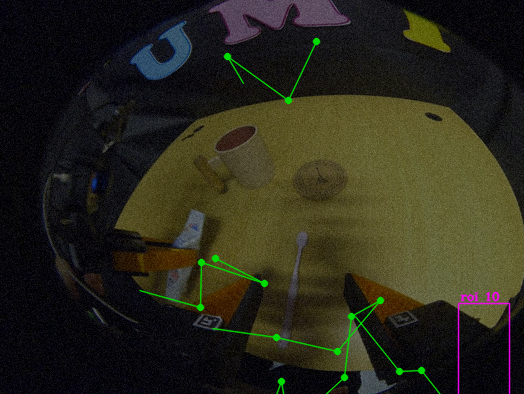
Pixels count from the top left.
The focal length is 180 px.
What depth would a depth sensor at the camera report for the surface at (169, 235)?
The depth of the surface at (169, 235) is 33.8 cm.
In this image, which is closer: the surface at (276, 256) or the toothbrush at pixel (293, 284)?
Between the surface at (276, 256) and the toothbrush at pixel (293, 284), the one closer to the camera is the toothbrush at pixel (293, 284).
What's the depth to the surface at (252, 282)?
In camera coordinates, the surface at (252, 282) has a depth of 13.1 cm.
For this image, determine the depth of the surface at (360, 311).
In this image, the depth of the surface at (360, 311) is roughly 7.6 cm.
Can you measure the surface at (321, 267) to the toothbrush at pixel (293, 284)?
The surface at (321, 267) and the toothbrush at pixel (293, 284) sit about 4.3 cm from each other.
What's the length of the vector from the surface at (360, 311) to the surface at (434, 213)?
Going straight from the surface at (360, 311) to the surface at (434, 213) covers 20.5 cm.
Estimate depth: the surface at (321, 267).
The distance between the lens and the surface at (321, 267) is 19.0 cm.
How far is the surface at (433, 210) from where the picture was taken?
The camera's distance to the surface at (433, 210) comes out to 16.0 cm.
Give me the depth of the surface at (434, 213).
The camera sees the surface at (434, 213) at a depth of 15.7 cm.
